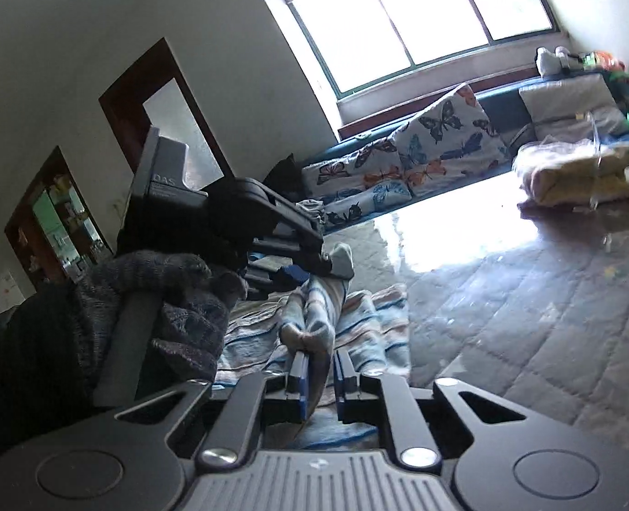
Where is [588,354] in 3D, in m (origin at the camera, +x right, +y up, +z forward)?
(0.163, -0.055, 0.149)

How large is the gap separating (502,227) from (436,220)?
11.3 centimetres

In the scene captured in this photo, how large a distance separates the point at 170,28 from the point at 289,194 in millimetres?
1548

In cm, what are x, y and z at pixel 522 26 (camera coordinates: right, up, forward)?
(154.9, 177.0, 180.3)

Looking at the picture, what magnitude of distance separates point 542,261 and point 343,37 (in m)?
2.67

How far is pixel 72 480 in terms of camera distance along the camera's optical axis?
0.128 ft

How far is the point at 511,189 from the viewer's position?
41.2 cm

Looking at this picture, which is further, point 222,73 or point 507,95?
point 222,73

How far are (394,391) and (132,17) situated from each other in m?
2.95

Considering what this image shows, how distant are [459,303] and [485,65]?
8.119ft

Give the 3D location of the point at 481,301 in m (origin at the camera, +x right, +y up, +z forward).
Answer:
(0.133, -0.035, 0.249)

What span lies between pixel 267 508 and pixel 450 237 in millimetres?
376

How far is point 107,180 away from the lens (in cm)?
256.5

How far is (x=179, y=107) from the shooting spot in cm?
244.3

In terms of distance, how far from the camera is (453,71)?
2.06 meters

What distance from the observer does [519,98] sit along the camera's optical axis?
1466mm

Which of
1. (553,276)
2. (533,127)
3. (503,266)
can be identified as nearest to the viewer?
(553,276)

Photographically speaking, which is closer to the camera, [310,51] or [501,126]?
[501,126]

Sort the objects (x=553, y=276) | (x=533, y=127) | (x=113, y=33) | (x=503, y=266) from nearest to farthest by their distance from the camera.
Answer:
(x=553, y=276) < (x=503, y=266) < (x=533, y=127) < (x=113, y=33)

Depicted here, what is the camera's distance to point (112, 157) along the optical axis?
2.46 m

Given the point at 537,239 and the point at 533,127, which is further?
the point at 533,127

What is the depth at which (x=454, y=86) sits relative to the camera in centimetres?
208.0

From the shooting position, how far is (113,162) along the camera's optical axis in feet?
8.11
